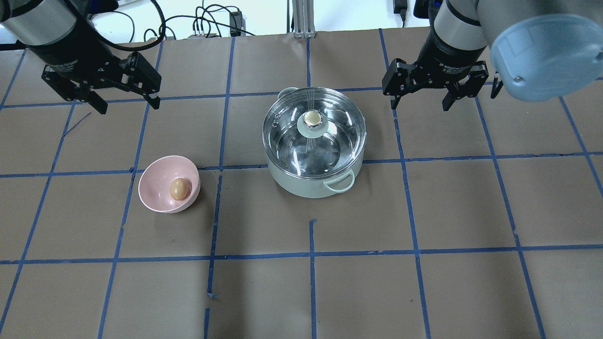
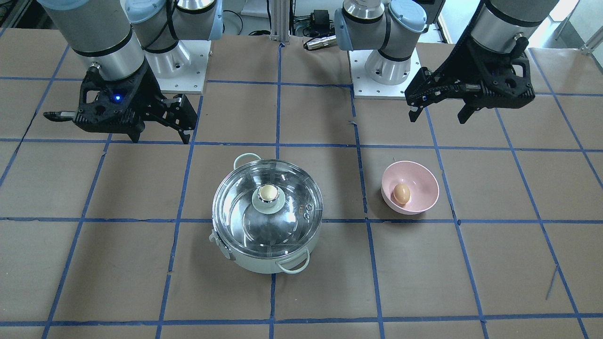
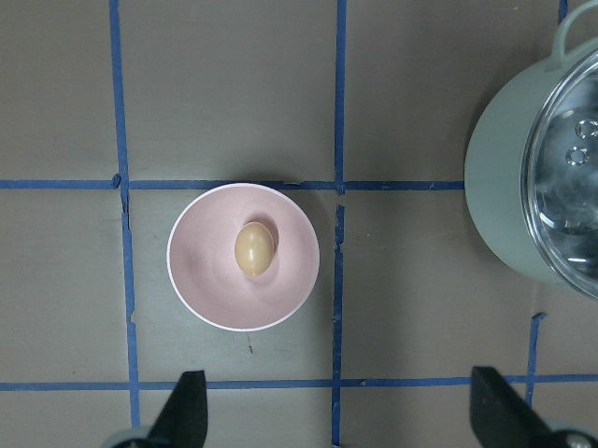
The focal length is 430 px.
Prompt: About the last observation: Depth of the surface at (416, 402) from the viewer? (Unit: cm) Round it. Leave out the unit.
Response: 53

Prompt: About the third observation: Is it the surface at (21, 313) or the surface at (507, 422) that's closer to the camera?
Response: surface at (507, 422)

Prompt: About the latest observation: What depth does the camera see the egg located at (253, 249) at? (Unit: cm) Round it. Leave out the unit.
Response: 46

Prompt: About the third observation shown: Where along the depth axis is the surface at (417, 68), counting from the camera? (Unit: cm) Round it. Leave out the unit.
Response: 48

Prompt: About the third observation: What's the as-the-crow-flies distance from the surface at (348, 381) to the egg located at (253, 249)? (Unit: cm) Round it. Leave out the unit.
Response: 21

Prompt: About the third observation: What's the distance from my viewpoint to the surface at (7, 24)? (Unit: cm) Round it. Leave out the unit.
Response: 45

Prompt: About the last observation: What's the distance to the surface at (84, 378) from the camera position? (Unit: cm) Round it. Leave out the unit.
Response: 51

